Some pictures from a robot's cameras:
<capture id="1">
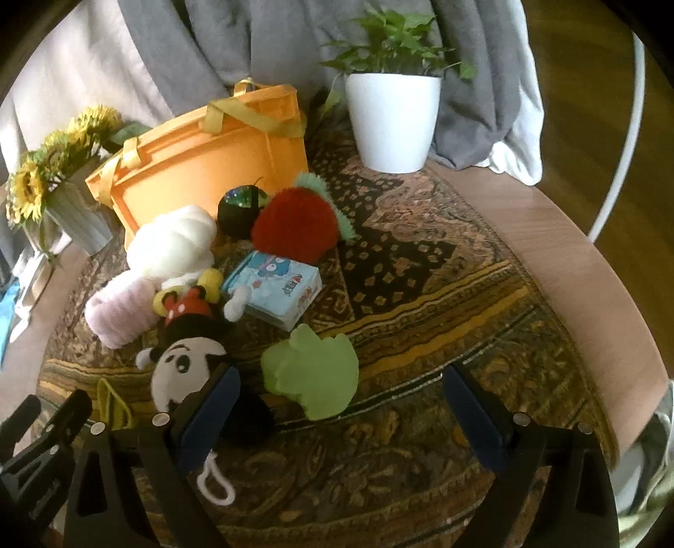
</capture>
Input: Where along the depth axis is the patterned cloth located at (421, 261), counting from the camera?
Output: Along the camera's viewing axis, the patterned cloth located at (421, 261) is 238 millimetres out.
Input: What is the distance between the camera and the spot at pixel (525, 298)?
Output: The spot at pixel (525, 298) appears at a camera distance of 201 millimetres.
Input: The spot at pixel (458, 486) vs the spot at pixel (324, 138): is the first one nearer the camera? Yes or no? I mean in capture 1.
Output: Yes.
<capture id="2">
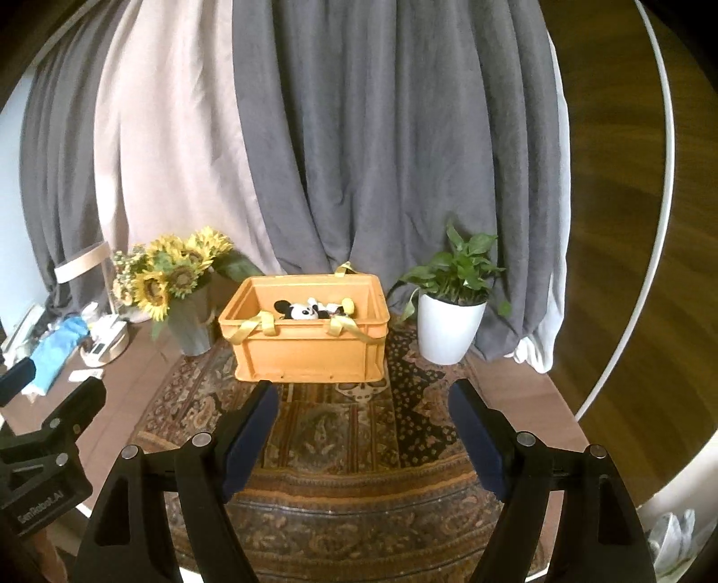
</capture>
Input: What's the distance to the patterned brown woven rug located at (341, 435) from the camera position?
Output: In this image, the depth of the patterned brown woven rug located at (341, 435) is roughly 404 millimetres.
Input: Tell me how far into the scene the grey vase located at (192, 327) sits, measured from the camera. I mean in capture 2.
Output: Seen from the camera, the grey vase located at (192, 327) lies at a depth of 505 millimetres.
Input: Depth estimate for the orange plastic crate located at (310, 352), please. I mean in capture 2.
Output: The range from the camera to the orange plastic crate located at (310, 352) is 474 millimetres.
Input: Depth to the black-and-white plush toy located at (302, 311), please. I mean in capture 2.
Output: The z-distance from the camera to the black-and-white plush toy located at (302, 311) is 490 millimetres.
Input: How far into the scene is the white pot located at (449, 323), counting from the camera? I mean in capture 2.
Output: The z-distance from the camera to the white pot located at (449, 323) is 504 millimetres.
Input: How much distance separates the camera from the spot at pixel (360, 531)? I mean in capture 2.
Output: The range from the camera to the spot at pixel (360, 531) is 265 millimetres.
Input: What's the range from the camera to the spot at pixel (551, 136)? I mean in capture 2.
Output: The z-distance from the camera to the spot at pixel (551, 136) is 354 millimetres.
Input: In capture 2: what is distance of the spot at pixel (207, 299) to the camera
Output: The spot at pixel (207, 299) has a depth from the camera of 519 millimetres.
